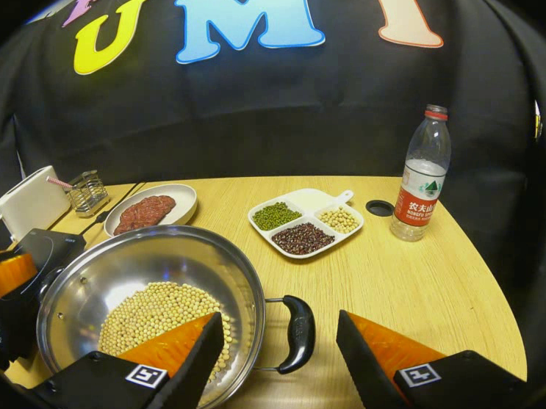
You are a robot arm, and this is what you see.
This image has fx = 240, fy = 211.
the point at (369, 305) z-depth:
221 millimetres
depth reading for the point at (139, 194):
449 millimetres
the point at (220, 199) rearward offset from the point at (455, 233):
166 millimetres
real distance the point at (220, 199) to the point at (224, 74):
308 millimetres
